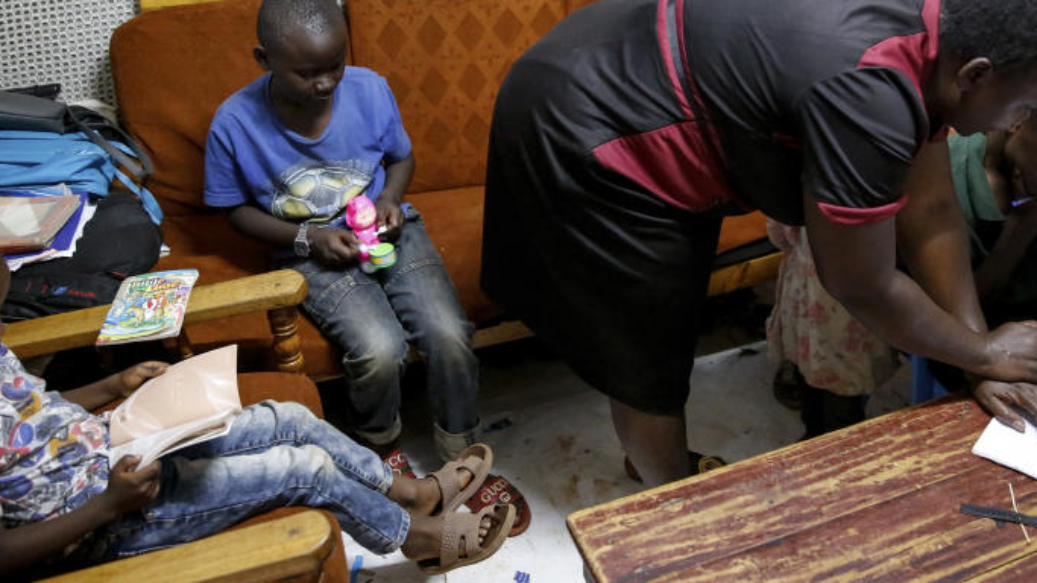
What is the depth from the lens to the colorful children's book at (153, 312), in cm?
172.4
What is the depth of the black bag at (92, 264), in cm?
199.6
